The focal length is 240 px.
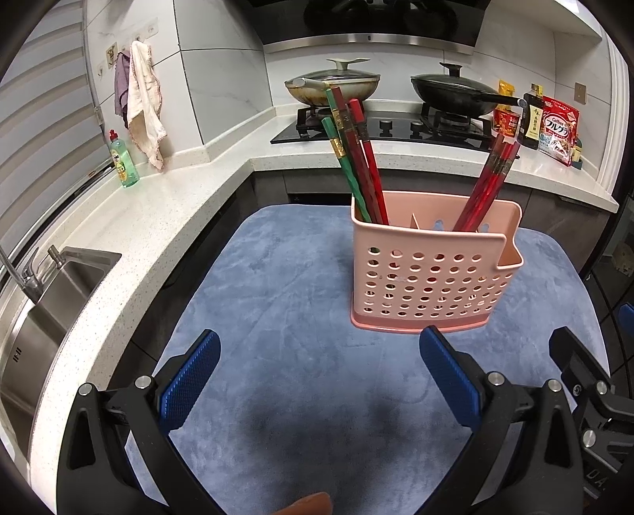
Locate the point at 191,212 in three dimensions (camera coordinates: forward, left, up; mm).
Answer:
(411, 238, 84)

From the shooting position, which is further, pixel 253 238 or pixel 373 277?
pixel 253 238

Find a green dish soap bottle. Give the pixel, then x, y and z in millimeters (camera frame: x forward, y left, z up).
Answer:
(123, 162), at (591, 664, 324)

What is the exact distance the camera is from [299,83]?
41.6 centimetres

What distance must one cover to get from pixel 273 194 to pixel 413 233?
0.548 meters

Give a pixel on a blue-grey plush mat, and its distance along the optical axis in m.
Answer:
(285, 285), 0.335 m

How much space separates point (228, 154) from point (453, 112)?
0.708 m

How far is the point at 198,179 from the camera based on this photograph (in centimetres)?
52.8

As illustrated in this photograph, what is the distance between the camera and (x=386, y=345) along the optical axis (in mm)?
257

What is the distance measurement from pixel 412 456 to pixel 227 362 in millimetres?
227

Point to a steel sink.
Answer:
(52,300)

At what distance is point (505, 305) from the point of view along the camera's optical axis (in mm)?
264

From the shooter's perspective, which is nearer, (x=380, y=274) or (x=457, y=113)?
(x=380, y=274)

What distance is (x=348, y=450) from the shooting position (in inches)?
6.96

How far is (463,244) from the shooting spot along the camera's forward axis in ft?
0.566

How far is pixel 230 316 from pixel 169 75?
65.0 centimetres

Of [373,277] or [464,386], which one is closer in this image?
[464,386]

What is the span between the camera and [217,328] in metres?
0.290

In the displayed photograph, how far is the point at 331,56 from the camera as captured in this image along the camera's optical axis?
78.0cm

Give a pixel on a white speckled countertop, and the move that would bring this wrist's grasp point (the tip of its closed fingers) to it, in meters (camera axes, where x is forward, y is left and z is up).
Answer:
[158, 221], offset (0.277, 0.317, 0.106)

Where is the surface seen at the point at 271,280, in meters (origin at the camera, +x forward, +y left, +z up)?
(0.344, 0.066, -0.033)
